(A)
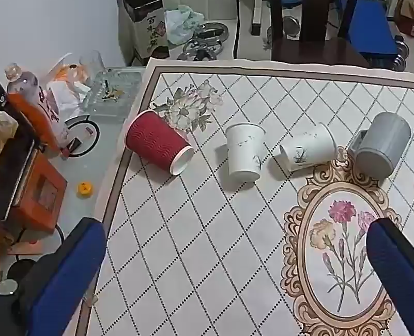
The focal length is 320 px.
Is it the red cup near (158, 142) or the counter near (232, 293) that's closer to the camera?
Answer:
The counter
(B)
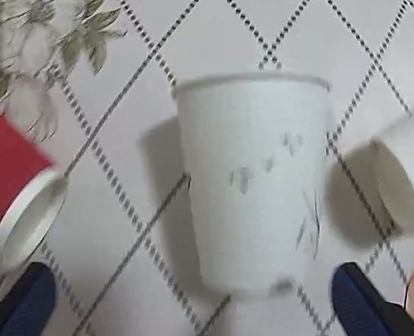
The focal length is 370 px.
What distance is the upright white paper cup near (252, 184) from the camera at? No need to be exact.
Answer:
16 cm
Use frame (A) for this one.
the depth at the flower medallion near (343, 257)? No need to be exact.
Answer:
49 cm
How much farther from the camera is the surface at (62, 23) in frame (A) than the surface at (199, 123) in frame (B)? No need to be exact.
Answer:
61 cm
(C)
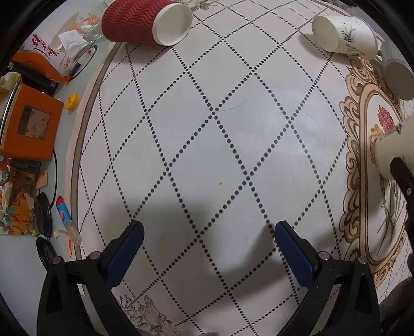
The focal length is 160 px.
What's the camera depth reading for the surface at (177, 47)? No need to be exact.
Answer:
15 cm
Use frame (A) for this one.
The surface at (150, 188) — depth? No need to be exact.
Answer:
60 cm
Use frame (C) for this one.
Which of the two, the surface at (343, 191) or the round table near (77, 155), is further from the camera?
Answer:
The round table near (77, 155)
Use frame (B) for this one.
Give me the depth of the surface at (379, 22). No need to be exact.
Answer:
23 cm
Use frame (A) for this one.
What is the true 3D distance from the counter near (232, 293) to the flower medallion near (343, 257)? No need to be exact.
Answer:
19 cm
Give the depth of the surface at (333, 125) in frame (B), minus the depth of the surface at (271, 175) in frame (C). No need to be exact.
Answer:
9 cm
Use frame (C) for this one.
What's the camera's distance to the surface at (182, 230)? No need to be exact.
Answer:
13 cm
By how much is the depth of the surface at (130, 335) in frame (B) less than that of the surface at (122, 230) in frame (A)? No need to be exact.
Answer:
35 cm
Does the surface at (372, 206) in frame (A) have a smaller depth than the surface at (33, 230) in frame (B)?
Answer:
No
